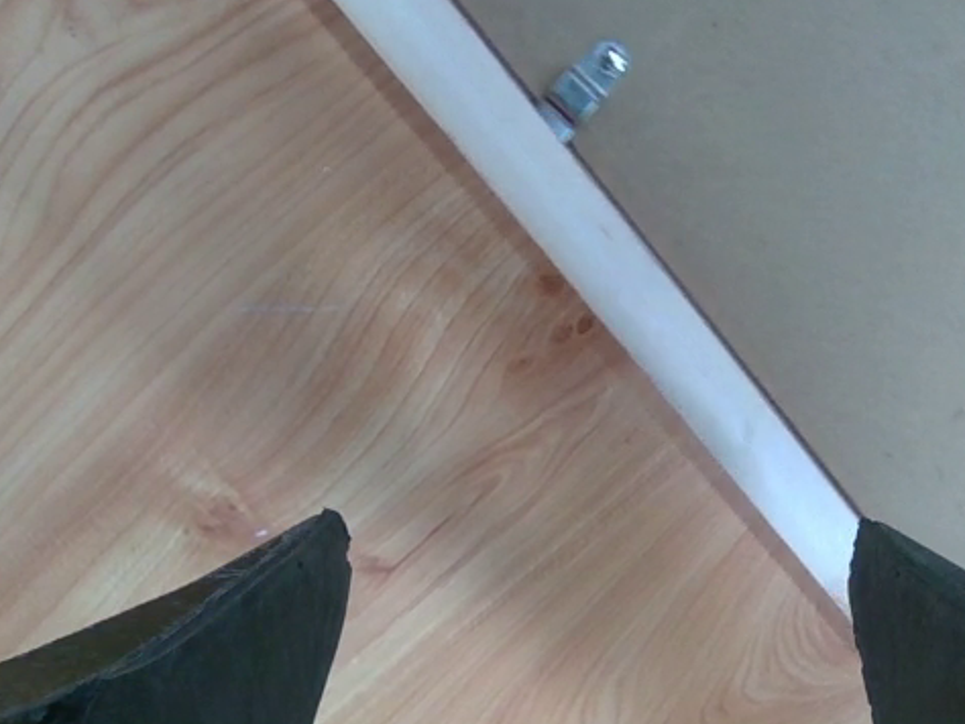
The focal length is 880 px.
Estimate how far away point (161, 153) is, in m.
0.17
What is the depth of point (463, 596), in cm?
21.2
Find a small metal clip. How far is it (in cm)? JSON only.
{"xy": [579, 90], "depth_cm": 17.2}
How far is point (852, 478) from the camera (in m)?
0.21
